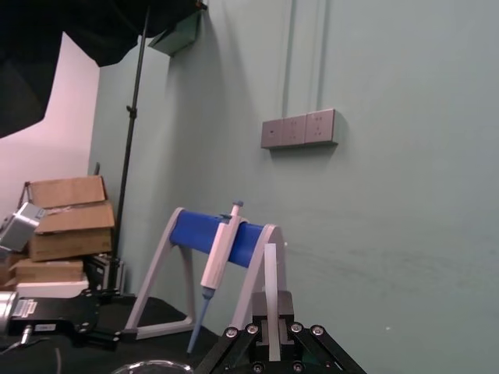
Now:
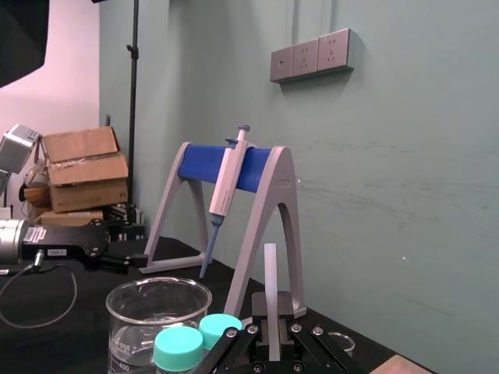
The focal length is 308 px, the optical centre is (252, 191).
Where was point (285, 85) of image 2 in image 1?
[275, 152]
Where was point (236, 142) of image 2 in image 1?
[230, 217]
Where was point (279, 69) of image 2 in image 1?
[269, 138]
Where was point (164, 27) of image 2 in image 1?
[161, 88]
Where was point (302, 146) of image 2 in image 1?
[289, 210]
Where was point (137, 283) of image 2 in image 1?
[129, 366]
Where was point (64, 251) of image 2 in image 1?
[53, 326]
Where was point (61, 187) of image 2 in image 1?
[43, 235]
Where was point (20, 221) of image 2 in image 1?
[12, 294]
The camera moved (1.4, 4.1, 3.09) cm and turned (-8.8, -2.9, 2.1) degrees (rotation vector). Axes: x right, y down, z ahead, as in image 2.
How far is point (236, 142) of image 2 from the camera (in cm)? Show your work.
Same point in image 1: (230, 217)
Lens distortion: small
With the camera's turn undone = (230, 217) rotated by (8.8, 2.9, -2.1) degrees = (246, 170)
Disparity in y = 170 - 142 = 28 px
Pixels from centre = 170 - 191 = -21 px
Depth = (focal length * move down - pixels from centre * move ahead) / disparity = (308 * 4.1 - (-21) * 3.09) / 28 = (1262.8 - (-64.89)) / 28 = 1327.69 / 28 = 47.4 cm
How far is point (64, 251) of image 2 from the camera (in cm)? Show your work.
Same point in image 1: (53, 326)
Lens distortion: small
With the camera's turn undone = (53, 326) rotated by (8.8, 2.9, -2.1) degrees = (88, 276)
Disparity in y = 276 - 251 = 25 px
Pixels from centre = 276 - 191 = 85 px
Depth = (focal length * move down - pixels from centre * move ahead) / disparity = (308 * 4.1 - 85 * 3.09) / 25 = (1262.8 - 262.65) / 25 = 1000.15 / 25 = 40.0 cm
